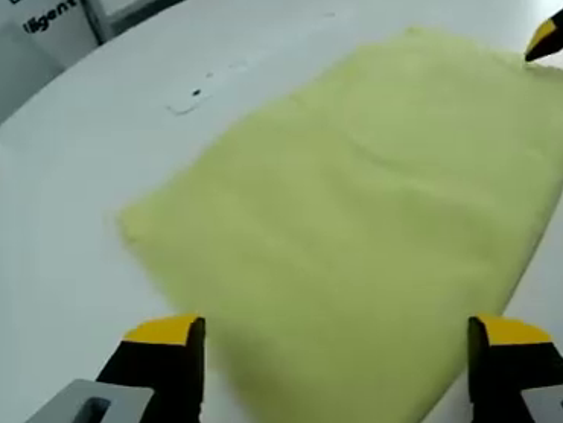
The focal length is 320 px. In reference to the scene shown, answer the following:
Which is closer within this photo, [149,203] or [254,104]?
[149,203]

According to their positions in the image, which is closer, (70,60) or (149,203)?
(149,203)

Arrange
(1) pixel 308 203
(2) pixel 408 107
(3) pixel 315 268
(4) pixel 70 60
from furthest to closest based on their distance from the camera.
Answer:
(4) pixel 70 60, (2) pixel 408 107, (1) pixel 308 203, (3) pixel 315 268

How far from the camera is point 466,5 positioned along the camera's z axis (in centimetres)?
35.3

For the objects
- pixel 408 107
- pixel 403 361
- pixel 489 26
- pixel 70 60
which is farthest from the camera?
pixel 70 60

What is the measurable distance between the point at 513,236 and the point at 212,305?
6.40 inches

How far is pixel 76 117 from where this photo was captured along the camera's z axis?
0.388 metres

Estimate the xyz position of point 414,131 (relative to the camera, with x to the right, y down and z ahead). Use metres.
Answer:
(0.091, -0.054, 0.204)

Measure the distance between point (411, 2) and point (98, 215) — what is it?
1.610 ft

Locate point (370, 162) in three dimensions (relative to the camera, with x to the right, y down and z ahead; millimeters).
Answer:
(56, -31, 196)

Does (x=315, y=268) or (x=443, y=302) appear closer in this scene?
(x=443, y=302)

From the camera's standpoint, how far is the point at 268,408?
0.126 metres

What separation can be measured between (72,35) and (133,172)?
90.46 inches

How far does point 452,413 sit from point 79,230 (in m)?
0.277

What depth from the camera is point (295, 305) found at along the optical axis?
0.496 feet

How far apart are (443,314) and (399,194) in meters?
0.074

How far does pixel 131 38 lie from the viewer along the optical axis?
0.605 metres

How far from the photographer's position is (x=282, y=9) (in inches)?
17.87

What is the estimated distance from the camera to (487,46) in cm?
26.1

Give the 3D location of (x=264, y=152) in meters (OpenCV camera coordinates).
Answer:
(-0.013, -0.041, 0.225)

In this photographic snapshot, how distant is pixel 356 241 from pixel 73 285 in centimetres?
20.0

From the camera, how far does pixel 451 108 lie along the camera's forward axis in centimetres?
20.9

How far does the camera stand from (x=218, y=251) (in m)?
0.182
